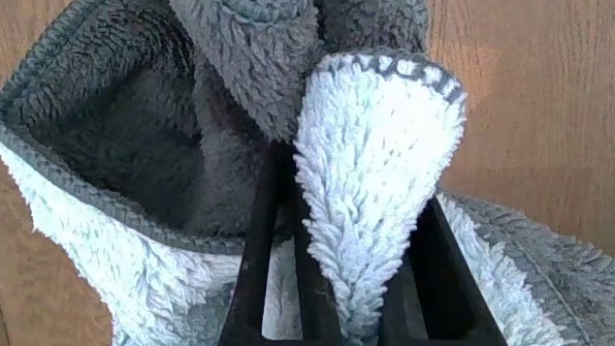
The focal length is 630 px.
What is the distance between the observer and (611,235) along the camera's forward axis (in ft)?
1.781

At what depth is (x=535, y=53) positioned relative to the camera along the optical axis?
1.560ft

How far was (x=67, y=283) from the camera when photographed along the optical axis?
571 mm

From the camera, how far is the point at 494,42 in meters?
0.472

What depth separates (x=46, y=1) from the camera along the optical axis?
1.507ft

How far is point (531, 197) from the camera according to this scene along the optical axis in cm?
52.7
